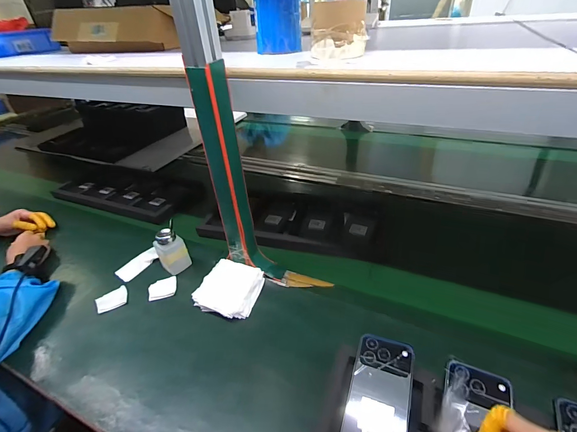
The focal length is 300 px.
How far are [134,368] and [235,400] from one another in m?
0.18

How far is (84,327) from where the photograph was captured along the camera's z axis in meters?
0.58

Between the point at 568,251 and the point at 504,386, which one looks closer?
the point at 504,386

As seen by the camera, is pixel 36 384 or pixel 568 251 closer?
pixel 36 384

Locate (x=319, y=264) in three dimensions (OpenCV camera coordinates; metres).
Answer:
(0.072, 0.111, 0.676)

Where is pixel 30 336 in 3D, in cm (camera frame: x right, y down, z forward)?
(-48.4, 22.7, 55.7)

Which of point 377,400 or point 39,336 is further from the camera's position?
point 39,336

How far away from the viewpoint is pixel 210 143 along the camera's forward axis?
1.611 feet

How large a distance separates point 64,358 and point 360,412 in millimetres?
514

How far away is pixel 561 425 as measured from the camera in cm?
34.7

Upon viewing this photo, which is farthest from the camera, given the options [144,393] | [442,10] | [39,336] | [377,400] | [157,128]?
[442,10]

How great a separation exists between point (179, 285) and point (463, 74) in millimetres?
621

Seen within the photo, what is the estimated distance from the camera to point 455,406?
1.215 ft

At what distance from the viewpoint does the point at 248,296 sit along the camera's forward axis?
59.0 centimetres

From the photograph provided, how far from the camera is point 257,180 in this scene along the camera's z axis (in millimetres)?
966

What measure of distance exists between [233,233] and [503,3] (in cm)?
243.4

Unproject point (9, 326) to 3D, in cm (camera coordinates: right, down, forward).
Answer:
(-49.9, 19.8, 53.1)

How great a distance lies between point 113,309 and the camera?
60.0cm

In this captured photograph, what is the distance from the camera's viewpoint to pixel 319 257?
2.265ft

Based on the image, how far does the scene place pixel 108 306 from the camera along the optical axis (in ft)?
1.99

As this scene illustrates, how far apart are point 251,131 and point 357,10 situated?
67.66 inches

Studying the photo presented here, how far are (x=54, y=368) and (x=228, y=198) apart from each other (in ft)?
1.39

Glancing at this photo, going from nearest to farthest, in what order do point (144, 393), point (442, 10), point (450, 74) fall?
point (450, 74), point (144, 393), point (442, 10)
